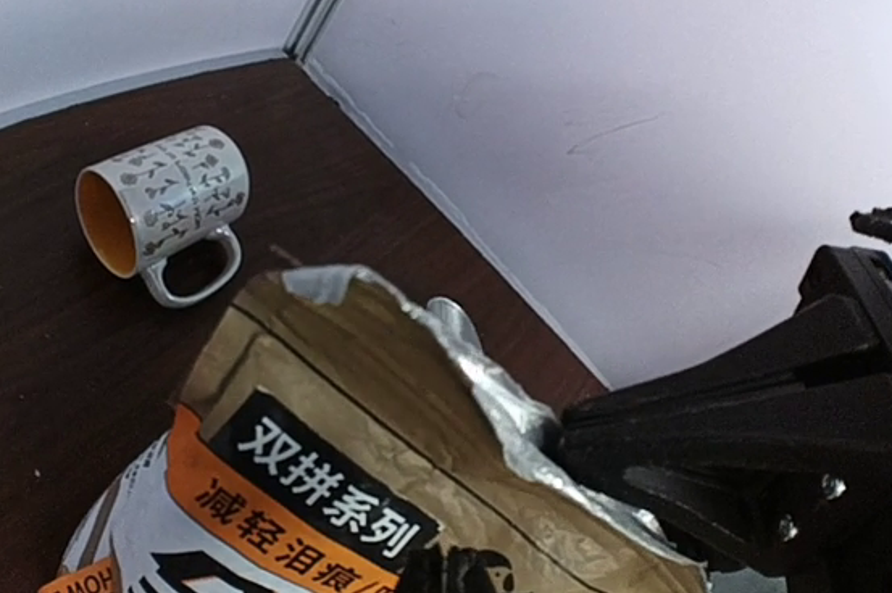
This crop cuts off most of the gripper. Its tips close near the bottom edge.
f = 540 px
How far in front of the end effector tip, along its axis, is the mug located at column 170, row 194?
approximately 27.9 centimeters

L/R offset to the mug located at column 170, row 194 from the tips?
left: 19.4 centimeters

